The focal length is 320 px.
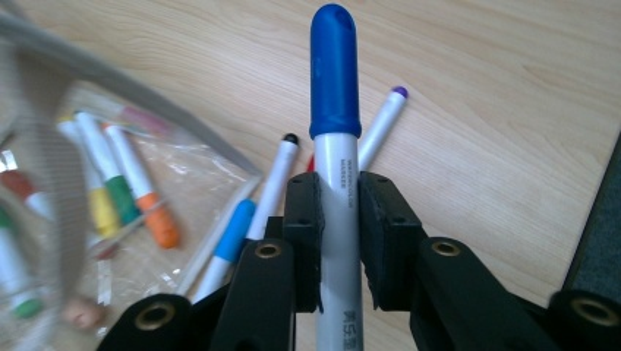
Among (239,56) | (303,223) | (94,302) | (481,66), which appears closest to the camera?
(303,223)

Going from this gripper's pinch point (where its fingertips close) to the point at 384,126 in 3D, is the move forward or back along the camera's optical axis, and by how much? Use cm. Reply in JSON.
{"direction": "forward", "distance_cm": 14.7}

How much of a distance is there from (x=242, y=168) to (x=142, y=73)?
6.47 inches

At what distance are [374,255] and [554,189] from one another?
222 mm

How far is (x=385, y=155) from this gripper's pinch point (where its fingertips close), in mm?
154

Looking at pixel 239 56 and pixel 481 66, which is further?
pixel 239 56

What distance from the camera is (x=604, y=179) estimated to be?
23.0 centimetres

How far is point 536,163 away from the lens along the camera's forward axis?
9.42 inches

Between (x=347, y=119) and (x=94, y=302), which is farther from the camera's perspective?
(x=94, y=302)

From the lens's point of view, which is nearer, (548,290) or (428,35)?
(548,290)

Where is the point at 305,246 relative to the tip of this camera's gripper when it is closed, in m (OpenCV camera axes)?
(-0.010, 0.010, -0.038)

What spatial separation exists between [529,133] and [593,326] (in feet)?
0.782

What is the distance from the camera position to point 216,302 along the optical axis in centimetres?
6.5

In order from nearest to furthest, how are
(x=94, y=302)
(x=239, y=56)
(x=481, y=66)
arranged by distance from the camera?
(x=94, y=302) < (x=481, y=66) < (x=239, y=56)

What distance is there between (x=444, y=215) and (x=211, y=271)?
0.175 metres

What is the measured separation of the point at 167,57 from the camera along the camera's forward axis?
1.033 ft

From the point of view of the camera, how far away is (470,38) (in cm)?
28.1

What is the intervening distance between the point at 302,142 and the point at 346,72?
168 millimetres

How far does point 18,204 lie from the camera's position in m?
0.279

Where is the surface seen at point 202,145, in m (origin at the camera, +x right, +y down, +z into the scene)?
(-0.093, -0.026, 0.277)

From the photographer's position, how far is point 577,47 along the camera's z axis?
0.872ft

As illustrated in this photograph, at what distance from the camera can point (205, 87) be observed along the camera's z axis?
11.72 inches

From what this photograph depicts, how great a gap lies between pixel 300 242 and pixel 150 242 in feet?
0.731

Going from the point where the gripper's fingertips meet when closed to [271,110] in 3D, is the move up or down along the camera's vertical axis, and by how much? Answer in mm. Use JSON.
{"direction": "up", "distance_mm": 64}

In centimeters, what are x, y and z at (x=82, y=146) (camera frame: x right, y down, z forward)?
(-19.9, -2.5, 27.7)

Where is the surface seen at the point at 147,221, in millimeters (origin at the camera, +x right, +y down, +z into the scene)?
(-127, 36, 246)

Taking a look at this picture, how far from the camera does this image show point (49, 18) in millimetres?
354
